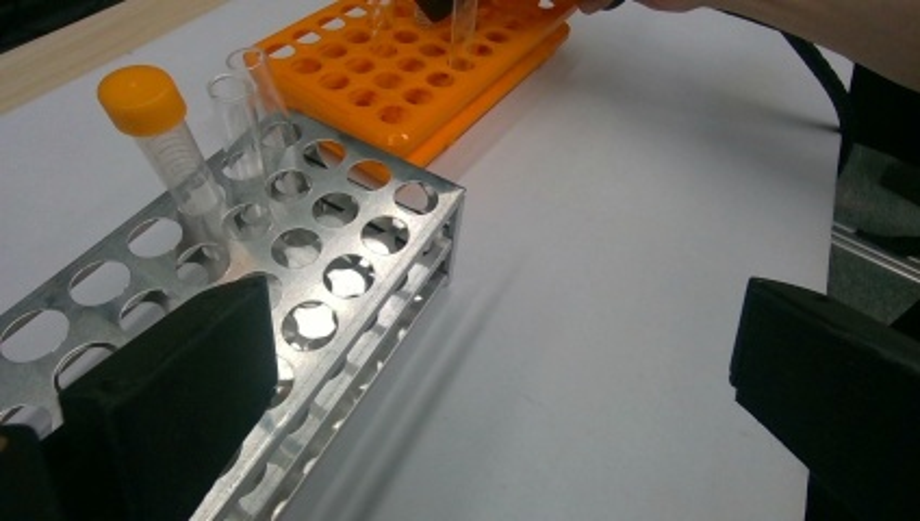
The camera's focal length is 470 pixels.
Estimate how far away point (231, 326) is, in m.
0.073
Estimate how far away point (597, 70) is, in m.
0.397
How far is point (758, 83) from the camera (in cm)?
41.2
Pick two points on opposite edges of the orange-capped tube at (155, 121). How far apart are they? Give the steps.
True size ≈ 5.5 cm
Edges: (122, 68), (210, 207)
Size in pixels = √((210 − 122)² + (207 − 68)²) = 165 px
